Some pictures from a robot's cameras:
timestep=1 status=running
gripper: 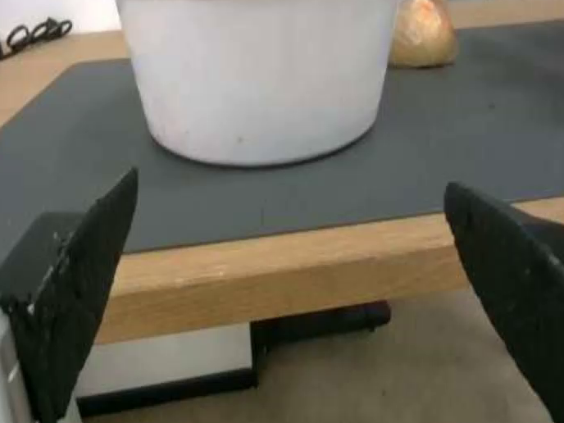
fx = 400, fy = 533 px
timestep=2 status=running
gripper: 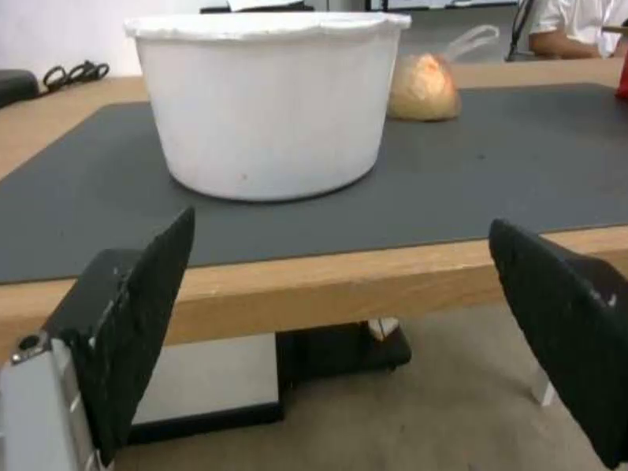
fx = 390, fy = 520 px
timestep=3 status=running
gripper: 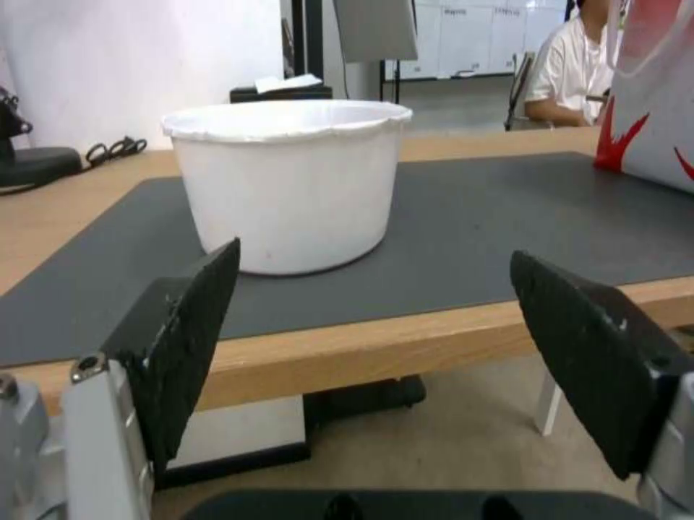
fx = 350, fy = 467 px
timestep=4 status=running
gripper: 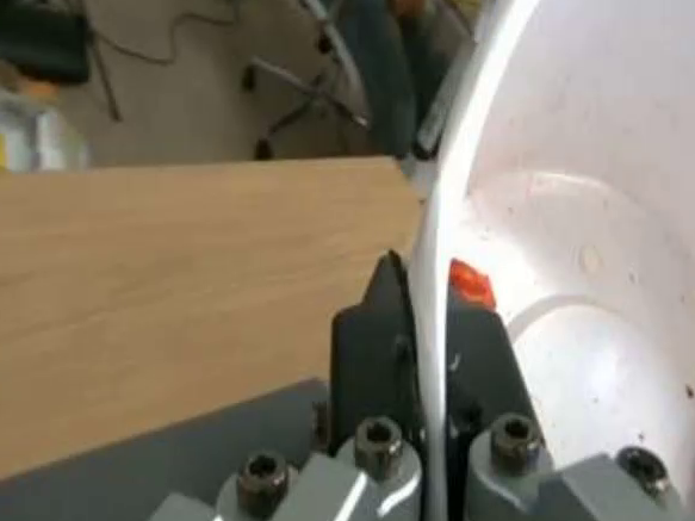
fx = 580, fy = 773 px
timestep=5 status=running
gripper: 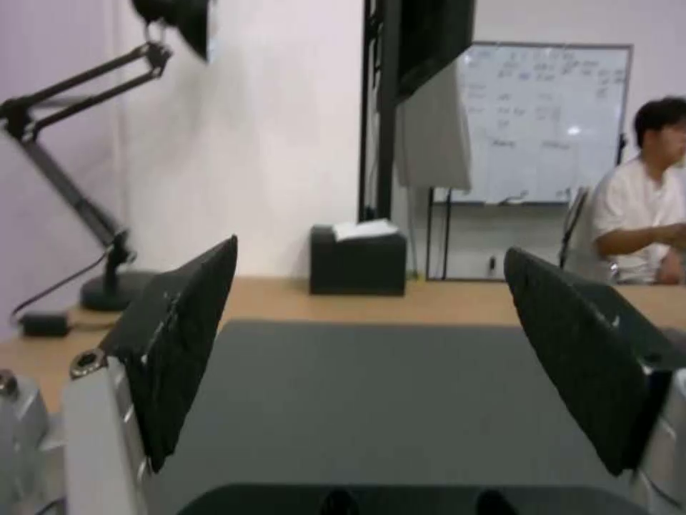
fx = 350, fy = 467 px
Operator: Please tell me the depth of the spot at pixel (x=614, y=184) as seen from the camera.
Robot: about 189 centimeters
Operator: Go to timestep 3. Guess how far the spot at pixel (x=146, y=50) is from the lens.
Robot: about 74 centimeters
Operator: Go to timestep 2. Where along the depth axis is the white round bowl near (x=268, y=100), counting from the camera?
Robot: about 26 centimeters
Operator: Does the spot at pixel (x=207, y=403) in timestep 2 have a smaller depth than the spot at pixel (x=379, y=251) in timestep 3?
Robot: nope
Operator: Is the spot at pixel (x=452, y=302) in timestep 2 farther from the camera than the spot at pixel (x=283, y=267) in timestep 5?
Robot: nope
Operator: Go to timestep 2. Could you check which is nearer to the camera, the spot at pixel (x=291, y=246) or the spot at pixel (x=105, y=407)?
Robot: the spot at pixel (x=105, y=407)
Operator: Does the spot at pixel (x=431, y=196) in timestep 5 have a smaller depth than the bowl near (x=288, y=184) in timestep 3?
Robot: nope
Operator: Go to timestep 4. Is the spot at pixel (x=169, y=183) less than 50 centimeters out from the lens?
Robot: nope
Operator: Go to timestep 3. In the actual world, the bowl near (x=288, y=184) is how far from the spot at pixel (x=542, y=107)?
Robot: about 212 centimeters
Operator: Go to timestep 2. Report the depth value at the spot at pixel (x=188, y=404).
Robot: about 108 centimeters
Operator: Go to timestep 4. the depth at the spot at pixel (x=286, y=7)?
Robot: about 306 centimeters
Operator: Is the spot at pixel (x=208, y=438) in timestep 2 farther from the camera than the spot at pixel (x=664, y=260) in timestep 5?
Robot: nope
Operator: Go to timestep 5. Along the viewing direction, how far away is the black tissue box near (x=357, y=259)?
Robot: about 72 centimeters
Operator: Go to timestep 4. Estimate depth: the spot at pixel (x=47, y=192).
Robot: about 61 centimeters
